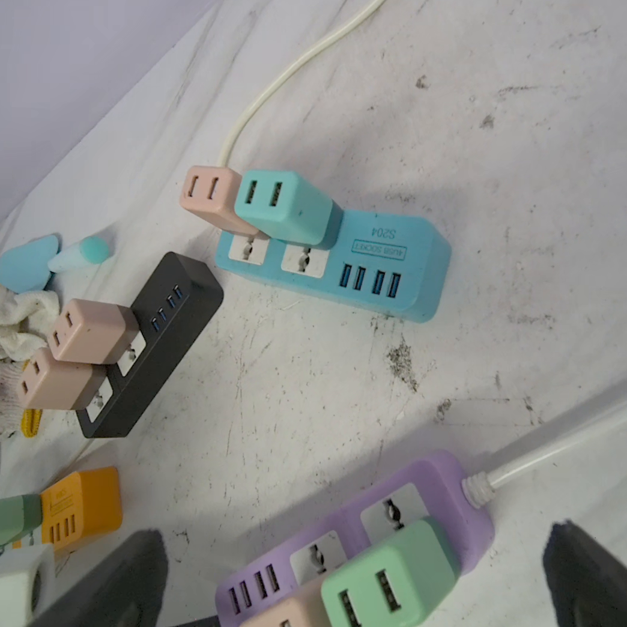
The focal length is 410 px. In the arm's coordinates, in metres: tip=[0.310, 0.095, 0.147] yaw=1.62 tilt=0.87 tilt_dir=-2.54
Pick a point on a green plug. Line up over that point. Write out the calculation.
Green plug: at (387, 589)
Going straight down, the gripper lands at: (483, 480)
Gap right in the image: about -0.024 m
Gap up in the image: about -0.032 m
Image right, in the arm's axes = (cos(yaw), sin(yaw)) = (cos(1.62), sin(1.62)) = (-0.049, 0.999)
Image up, in the arm's axes = (-sin(yaw), cos(yaw)) = (-0.999, -0.049)
Move = gap right * image right + gap up * image up = -0.024 * (-0.049, 0.999) + (-0.032) * (-0.999, -0.049) = (0.033, -0.022) m
Target = tip + move = (0.310, 0.095) + (0.033, -0.022) = (0.343, 0.073) m
Distance to move = sqrt(0.033^2 + (-0.022)^2) = 0.040 m
Lined up before moving (within 0.02 m)? 0.040 >= 0.02, so no
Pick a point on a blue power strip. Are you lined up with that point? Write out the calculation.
Blue power strip: at (379, 271)
Going straight down, the gripper lands at: (483, 480)
Gap right in the image: about -0.040 m
Gap up in the image: about 0.102 m
Image right, in the arm's axes = (cos(yaw), sin(yaw)) = (cos(1.62), sin(1.62)) = (-0.049, 0.999)
Image up, in the arm's axes = (-sin(yaw), cos(yaw)) = (-0.999, -0.049)
Move = gap right * image right + gap up * image up = -0.040 * (-0.049, 0.999) + 0.102 * (-0.999, -0.049) = (-0.100, -0.045) m
Target = tip + move = (0.310, 0.095) + (-0.100, -0.045) = (0.210, 0.050) m
Distance to move = sqrt((-0.100)^2 + (-0.045)^2) = 0.110 m
Lined up (within 0.02 m)? 0.110 >= 0.02, so no
